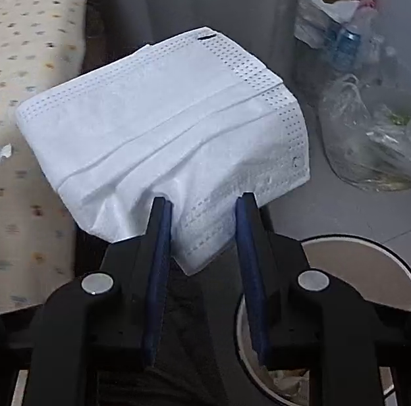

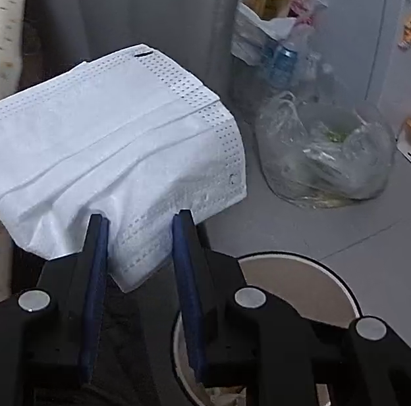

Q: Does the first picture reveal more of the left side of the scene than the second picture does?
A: Yes.
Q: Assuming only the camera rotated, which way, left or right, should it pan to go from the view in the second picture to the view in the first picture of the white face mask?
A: Left.
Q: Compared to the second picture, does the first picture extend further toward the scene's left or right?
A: Left.
